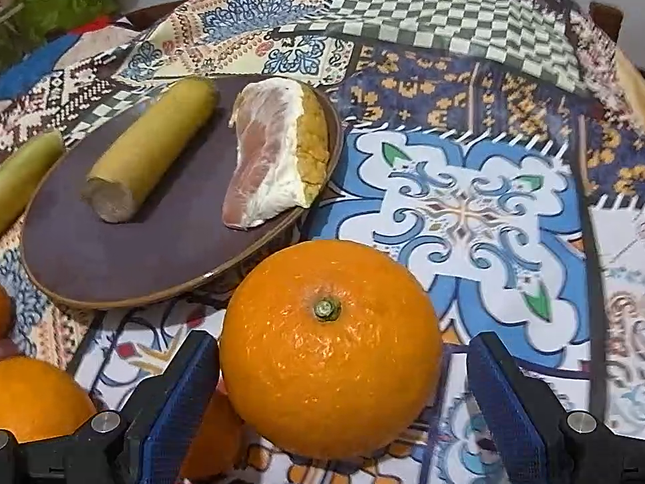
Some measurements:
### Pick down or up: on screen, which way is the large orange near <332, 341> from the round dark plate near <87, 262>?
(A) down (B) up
(A)

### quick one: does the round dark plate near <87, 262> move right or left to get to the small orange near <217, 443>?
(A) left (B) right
(B)

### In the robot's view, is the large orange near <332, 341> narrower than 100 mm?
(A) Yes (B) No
(A)

